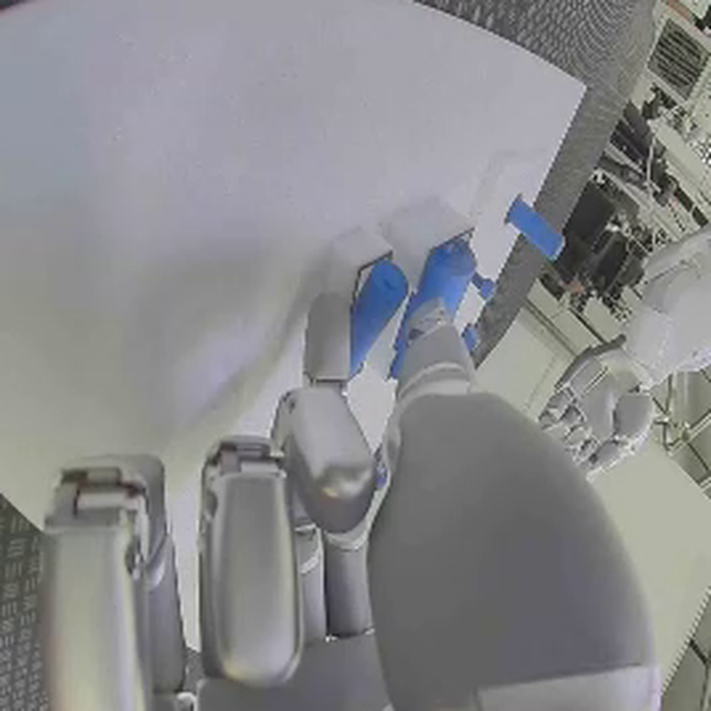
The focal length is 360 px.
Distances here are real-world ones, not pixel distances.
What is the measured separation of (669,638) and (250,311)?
1.38m

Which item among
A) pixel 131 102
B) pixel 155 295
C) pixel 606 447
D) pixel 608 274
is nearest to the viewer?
pixel 131 102

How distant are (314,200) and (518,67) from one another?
0.427 ft

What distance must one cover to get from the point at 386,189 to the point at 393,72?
36 mm

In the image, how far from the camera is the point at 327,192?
0.11m

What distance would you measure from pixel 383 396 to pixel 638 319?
0.950ft

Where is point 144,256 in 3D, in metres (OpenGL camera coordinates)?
(-0.047, 0.019, -0.072)

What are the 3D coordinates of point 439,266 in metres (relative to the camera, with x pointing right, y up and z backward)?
(0.033, 0.029, -0.140)

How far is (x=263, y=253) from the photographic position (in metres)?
0.10

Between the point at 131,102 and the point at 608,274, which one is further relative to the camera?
the point at 608,274

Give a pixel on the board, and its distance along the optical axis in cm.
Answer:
(78, 237), 5.8 cm

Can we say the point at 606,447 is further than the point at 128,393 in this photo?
Yes

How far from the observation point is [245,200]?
8.6 centimetres

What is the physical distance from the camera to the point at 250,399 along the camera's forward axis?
130 mm

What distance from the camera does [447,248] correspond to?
0.14m

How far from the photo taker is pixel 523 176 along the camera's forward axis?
0.23 meters

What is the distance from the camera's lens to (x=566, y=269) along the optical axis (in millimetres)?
1773

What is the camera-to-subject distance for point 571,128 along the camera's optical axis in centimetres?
28.8
